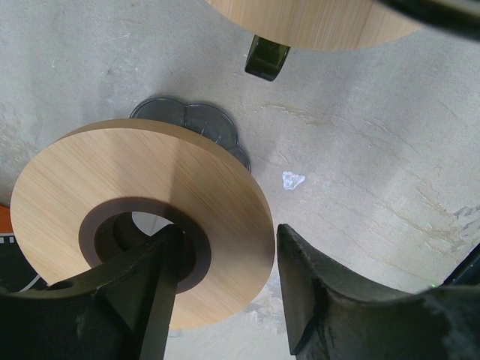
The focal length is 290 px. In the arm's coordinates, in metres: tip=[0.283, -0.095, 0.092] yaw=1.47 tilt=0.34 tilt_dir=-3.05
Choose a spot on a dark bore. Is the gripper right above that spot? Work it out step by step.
Dark bore: pixel (196, 251)
Going straight down, the gripper lands at: (227, 231)
Gap right in the picture ≈ -0.013 m
Gap up in the picture ≈ 0.000 m
Picture right, in the arm's axes = (cos(yaw), sin(yaw)) = (cos(1.47), sin(1.47)) = (0.101, 0.995)
Picture up, in the arm's axes = (-sin(yaw), cos(yaw)) = (-0.995, 0.101)
Move = gap right · picture right + gap up · picture up = -0.013 · (0.101, 0.995) + 0.000 · (-0.995, 0.101) = (-0.001, -0.013) m
New position = tip + move = (0.283, -0.095) + (-0.001, -0.013) = (0.282, -0.108) m
Length of the move = √((-0.001)² + (-0.013)²) = 0.013 m
Lined up (within 0.02 m)? 0.013 < 0.02, so yes
